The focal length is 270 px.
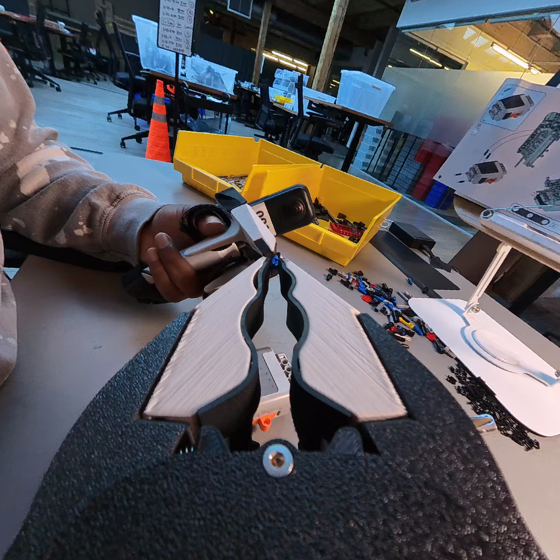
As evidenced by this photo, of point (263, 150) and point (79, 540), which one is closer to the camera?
point (79, 540)

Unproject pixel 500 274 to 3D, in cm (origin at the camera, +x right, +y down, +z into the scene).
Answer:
(194.2, -4.1, 236.8)

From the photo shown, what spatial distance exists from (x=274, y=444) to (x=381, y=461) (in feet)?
0.070

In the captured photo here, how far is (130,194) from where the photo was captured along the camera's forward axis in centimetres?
28.8

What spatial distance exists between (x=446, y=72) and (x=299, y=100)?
3107mm

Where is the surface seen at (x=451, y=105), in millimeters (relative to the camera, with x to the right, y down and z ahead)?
(2655, -2697, 4267)

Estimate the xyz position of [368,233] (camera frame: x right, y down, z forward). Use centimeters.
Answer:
(14.5, -7.5, 44.1)

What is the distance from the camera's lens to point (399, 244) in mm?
669

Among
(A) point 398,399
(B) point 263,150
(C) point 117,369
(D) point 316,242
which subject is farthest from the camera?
(B) point 263,150

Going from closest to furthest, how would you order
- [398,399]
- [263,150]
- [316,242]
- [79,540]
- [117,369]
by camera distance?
[79,540], [398,399], [117,369], [316,242], [263,150]

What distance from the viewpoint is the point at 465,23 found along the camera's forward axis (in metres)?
4.083

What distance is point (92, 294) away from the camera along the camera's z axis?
0.280m

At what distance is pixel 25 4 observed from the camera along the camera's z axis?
12.347ft

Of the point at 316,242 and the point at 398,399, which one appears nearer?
the point at 398,399

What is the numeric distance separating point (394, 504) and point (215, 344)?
0.058m

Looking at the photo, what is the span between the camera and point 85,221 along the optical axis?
27.5cm

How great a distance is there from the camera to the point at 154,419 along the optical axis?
6.2 cm

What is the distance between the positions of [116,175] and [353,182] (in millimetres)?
536

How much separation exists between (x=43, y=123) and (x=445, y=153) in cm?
560.1

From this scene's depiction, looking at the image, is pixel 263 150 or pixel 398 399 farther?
pixel 263 150

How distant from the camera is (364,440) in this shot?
0.059 m

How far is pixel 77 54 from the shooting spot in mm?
4857

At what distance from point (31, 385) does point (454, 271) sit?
73.1 cm
